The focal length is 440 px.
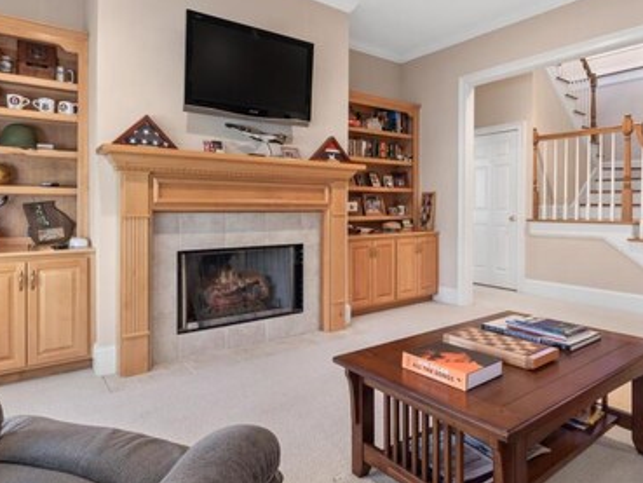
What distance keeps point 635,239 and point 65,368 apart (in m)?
5.05

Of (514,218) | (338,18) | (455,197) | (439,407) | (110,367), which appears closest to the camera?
(439,407)

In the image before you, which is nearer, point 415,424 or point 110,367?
point 415,424

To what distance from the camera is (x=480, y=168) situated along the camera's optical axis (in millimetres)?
5952

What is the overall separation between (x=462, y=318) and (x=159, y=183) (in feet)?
9.60

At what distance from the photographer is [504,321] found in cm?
216

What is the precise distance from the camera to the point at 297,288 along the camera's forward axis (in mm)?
3728

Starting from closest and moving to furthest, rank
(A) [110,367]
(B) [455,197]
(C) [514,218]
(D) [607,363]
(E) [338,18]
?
(D) [607,363] → (A) [110,367] → (E) [338,18] → (B) [455,197] → (C) [514,218]

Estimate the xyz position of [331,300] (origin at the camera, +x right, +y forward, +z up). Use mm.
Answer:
(99, 3820, -478)

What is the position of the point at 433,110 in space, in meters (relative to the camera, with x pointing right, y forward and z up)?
(1.25, 4.77, 1.47)

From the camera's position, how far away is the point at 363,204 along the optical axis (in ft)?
15.7

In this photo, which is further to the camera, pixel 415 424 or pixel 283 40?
pixel 283 40

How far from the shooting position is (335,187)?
3767mm

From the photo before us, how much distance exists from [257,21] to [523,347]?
295 cm

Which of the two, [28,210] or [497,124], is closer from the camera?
[28,210]

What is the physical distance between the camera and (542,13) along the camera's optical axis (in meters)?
3.64

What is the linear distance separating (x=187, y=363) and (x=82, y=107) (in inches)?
74.4

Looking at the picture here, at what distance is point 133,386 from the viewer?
279 cm

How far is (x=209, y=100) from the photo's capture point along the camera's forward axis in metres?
3.08

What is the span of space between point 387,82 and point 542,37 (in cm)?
181

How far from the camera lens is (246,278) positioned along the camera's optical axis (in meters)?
3.53

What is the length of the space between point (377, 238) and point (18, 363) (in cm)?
292

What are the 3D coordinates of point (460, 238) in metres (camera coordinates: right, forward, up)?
(1.48, 4.67, 0.06)
